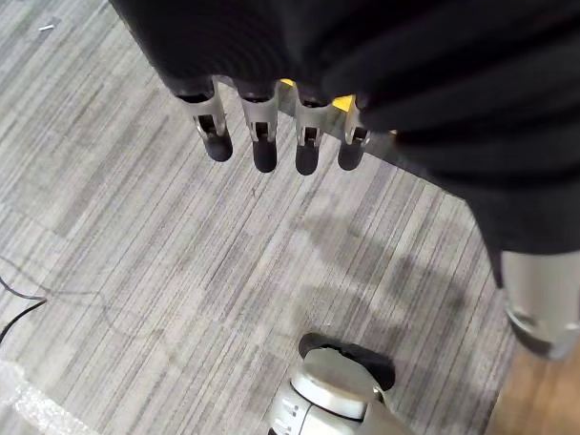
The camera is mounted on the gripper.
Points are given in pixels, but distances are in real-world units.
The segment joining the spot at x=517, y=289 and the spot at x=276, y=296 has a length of 0.552m.
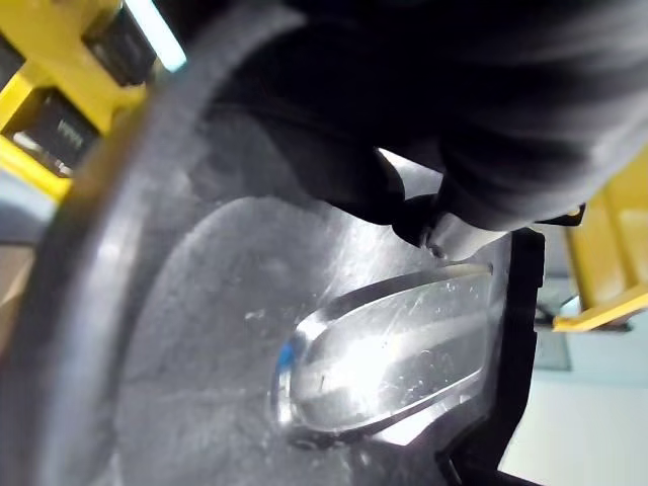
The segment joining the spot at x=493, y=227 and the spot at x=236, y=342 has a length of 0.084m.
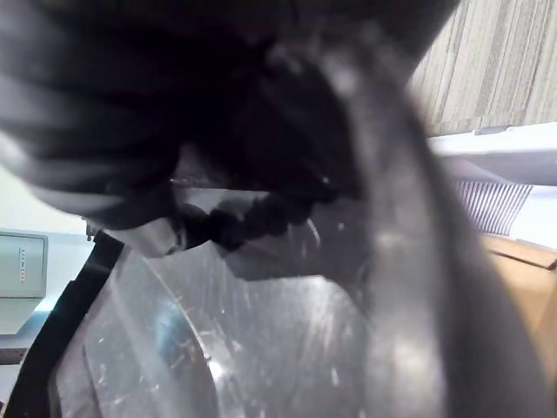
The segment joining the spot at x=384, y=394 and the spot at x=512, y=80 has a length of 1.013m.
